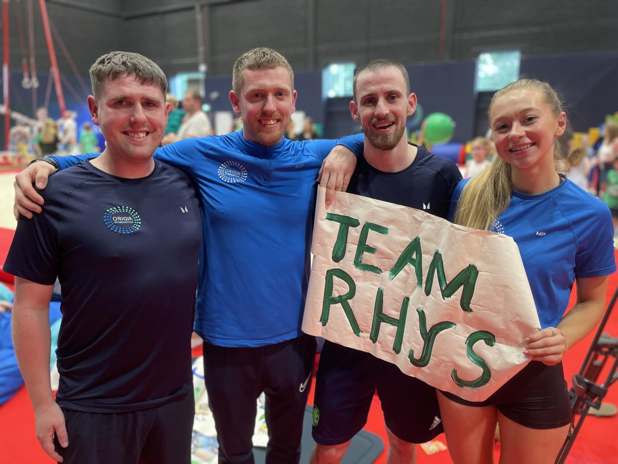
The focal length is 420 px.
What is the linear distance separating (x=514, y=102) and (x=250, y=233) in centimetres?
103

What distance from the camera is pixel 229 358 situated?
167 centimetres

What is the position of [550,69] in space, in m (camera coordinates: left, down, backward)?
(-6.41, -4.31, -11.18)

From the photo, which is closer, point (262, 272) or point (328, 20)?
point (262, 272)

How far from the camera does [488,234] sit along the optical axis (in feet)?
4.36

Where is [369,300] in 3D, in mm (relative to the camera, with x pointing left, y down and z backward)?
(-233, 266, -1623)

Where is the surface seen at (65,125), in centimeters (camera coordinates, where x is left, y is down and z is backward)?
(725, -318, -1256)

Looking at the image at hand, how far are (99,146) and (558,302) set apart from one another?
1328 cm

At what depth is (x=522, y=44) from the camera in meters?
12.5

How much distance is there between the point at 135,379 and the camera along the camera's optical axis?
1391 mm

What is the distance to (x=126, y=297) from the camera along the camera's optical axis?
1337 millimetres

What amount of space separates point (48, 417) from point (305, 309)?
917 millimetres

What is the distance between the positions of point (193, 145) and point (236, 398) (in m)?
1.03

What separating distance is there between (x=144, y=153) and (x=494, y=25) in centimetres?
1436

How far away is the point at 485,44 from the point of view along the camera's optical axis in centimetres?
1302

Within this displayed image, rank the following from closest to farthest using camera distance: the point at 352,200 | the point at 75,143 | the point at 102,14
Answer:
the point at 352,200, the point at 75,143, the point at 102,14

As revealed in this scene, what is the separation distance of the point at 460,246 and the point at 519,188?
31 centimetres

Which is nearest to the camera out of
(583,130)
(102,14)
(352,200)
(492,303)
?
(492,303)

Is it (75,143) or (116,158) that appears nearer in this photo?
(116,158)

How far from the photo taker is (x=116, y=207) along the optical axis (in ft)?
4.38

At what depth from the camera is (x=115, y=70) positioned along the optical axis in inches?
53.1

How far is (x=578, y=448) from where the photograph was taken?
2342 millimetres

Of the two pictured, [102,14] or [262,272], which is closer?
[262,272]
